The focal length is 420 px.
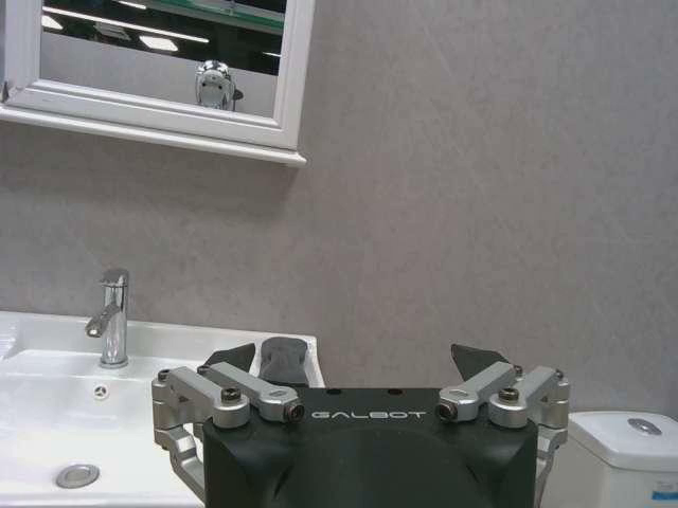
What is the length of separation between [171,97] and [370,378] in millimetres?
687

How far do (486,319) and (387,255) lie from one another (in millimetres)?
277

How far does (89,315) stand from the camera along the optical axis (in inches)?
32.21

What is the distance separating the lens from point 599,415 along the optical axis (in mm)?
998

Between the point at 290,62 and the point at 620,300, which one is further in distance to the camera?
the point at 620,300

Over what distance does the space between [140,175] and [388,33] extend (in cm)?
54.3

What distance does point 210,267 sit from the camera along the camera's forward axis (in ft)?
2.698

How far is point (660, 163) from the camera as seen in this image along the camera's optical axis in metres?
0.905

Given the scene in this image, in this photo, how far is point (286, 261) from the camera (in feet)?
2.751

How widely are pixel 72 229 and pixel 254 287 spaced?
14.36 inches

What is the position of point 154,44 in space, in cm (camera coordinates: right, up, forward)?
(-30.5, 36.6, 69.8)

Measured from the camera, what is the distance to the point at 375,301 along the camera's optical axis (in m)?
0.878

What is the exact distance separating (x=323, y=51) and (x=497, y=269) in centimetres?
57.5

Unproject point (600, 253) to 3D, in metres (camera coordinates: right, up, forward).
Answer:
(0.608, 0.012, 0.926)

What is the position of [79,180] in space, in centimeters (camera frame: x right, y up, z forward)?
(-47.9, 14.9, 77.6)

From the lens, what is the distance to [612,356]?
0.984m

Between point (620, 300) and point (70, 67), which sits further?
point (620, 300)

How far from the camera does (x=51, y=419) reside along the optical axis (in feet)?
2.265

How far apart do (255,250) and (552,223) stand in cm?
64.2

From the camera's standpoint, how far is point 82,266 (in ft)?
2.626
